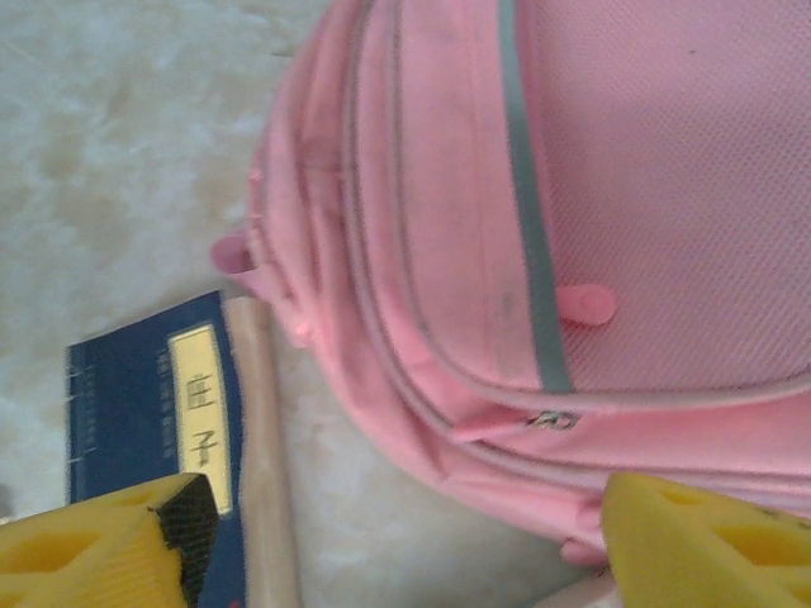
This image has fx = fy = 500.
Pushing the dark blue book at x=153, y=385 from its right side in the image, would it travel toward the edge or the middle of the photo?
The edge.
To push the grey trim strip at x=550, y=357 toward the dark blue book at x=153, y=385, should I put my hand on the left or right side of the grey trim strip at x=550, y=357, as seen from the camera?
Right.
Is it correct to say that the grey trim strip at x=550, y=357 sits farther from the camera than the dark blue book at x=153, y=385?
No.
